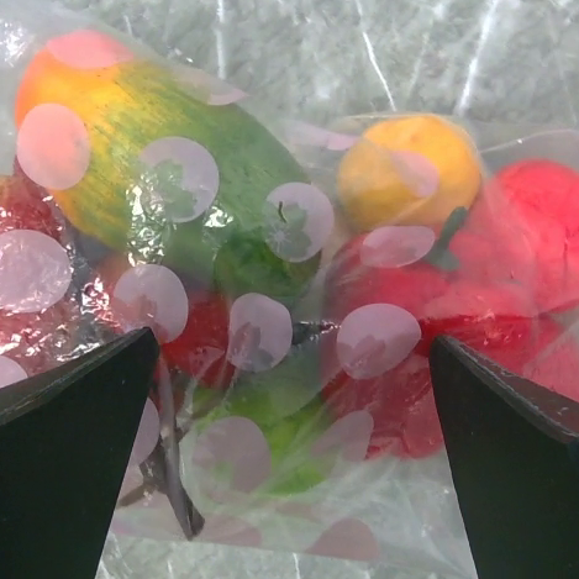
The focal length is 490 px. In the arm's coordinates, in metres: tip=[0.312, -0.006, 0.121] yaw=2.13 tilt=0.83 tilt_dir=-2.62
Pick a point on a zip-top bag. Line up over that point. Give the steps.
Zip-top bag: pixel (288, 298)
Where the gripper would land: (290, 344)
Gap right in the picture ~ -0.001 m
Gap up in the picture ~ 0.014 m
Picture right, in the arm's axes = (cos(yaw), sin(yaw)) = (cos(2.13), sin(2.13)) = (-0.531, 0.848)
Picture up, in the arm's axes = (-sin(yaw), cos(yaw)) = (-0.848, -0.531)
Move = gap right * picture right + gap up * picture up = -0.001 * (-0.531, 0.848) + 0.014 * (-0.848, -0.531) = (-0.011, -0.008) m
Goal = tip + move = (0.312, -0.006) + (-0.011, -0.008) = (0.301, -0.014) m
Distance to move = sqrt((-0.011)**2 + (-0.008)**2) = 0.014 m
Lined up before moving (within 0.02 m)? 0.014 < 0.02, so yes
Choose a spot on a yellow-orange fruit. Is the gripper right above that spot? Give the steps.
Yellow-orange fruit: pixel (409, 172)
Where the gripper would land: (290, 344)
Gap right in the picture ~ 0.044 m
Gap up in the picture ~ 0.059 m
Picture right, in the arm's axes = (cos(yaw), sin(yaw)) = (cos(2.13), sin(2.13)) = (-0.531, 0.848)
Picture up, in the arm's axes = (-sin(yaw), cos(yaw)) = (-0.848, -0.531)
Move = gap right * picture right + gap up * picture up = 0.044 * (-0.531, 0.848) + 0.059 * (-0.848, -0.531) = (-0.073, 0.006) m
Goal = tip + move = (0.312, -0.006) + (-0.073, 0.006) = (0.239, 0.000) m
Distance to move = sqrt((-0.073)**2 + 0.006**2) = 0.073 m
Lined up (within 0.02 m)? 0.073 >= 0.02, so no
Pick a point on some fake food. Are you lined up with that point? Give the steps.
Fake food: pixel (177, 149)
Where the gripper would land: (290, 344)
Gap right in the picture ~ -0.035 m
Gap up in the picture ~ 0.059 m
Picture right, in the arm's axes = (cos(yaw), sin(yaw)) = (cos(2.13), sin(2.13)) = (-0.531, 0.848)
Picture up, in the arm's axes = (-sin(yaw), cos(yaw)) = (-0.848, -0.531)
Move = gap right * picture right + gap up * picture up = -0.035 * (-0.531, 0.848) + 0.059 * (-0.848, -0.531) = (-0.031, -0.061) m
Goal = tip + move = (0.312, -0.006) + (-0.031, -0.061) = (0.281, -0.067) m
Distance to move = sqrt((-0.031)**2 + (-0.061)**2) = 0.068 m
Lined up (within 0.02 m)? 0.068 >= 0.02, so no
